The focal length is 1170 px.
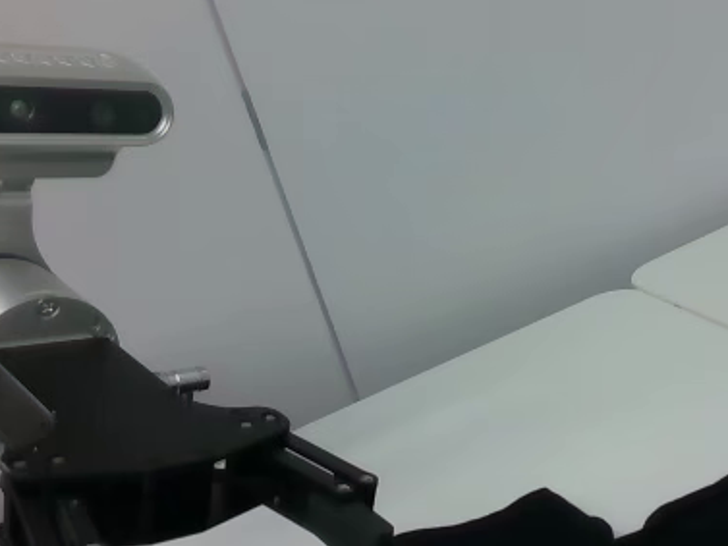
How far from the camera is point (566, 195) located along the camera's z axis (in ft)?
2.886

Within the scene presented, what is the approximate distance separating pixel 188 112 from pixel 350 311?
188 mm

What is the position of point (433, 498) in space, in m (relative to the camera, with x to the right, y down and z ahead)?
(0.040, 0.130, 0.670)

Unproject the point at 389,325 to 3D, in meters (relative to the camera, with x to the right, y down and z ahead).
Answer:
(0.019, 0.039, 0.879)

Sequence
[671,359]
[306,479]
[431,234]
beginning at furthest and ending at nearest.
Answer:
[431,234]
[671,359]
[306,479]

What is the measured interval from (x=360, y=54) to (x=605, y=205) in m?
0.227

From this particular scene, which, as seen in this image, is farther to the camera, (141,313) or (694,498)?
(141,313)

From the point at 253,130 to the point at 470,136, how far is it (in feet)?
0.515

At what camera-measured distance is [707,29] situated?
2.836ft

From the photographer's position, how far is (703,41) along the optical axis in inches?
34.11

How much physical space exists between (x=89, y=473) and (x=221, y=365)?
516 millimetres

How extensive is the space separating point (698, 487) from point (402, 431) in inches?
8.76

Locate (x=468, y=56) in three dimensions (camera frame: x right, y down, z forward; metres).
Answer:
(0.074, -0.154, 0.829)

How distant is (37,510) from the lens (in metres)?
0.343

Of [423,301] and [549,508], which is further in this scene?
[423,301]

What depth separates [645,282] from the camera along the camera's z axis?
841mm

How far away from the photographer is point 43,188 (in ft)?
2.602

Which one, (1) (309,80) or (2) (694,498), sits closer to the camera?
(2) (694,498)

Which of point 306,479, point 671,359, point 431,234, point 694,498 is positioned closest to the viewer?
point 306,479

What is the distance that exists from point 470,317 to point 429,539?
0.984ft

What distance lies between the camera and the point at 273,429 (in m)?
0.379

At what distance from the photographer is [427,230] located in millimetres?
863

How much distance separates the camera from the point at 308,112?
2.677 ft
